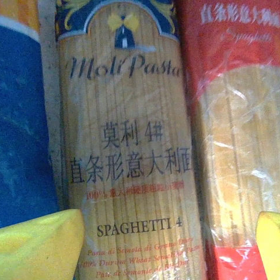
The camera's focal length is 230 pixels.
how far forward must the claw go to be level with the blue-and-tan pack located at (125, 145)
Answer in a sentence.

The forward distance from the fingertips along the gripper's pointing direction to the blue-and-tan pack located at (125, 145) is 4.1 cm.

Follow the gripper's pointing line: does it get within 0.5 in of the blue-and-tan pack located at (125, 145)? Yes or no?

No.

